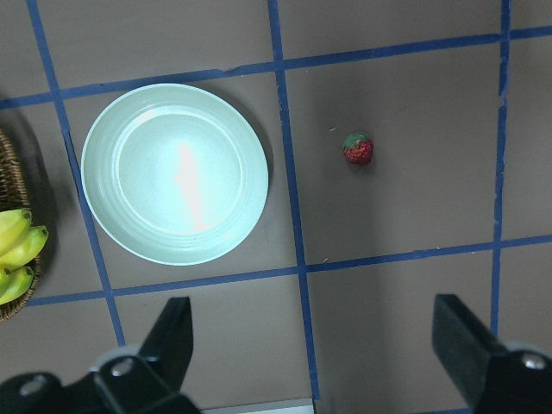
The surface at (x=40, y=142) lies at a distance from the surface at (x=357, y=178) of about 35 cm.
Subtracting the depth of the surface at (x=20, y=48) from that of the surface at (x=328, y=335) gives 11 cm.
The distance from the camera to the surface at (x=494, y=66) is 43 cm.
The Euclidean distance from the surface at (x=328, y=335) to the surface at (x=136, y=165) measures 31 cm.
